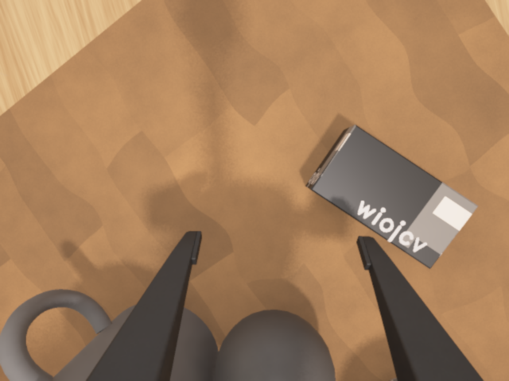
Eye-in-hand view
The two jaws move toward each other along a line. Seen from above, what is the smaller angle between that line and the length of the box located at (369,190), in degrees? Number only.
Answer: 32
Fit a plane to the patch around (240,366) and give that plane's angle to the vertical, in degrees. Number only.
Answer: 40
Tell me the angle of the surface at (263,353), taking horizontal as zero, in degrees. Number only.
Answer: 50
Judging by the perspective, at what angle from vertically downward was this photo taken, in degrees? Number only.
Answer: 6
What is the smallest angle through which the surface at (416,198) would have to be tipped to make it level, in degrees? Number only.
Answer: 0
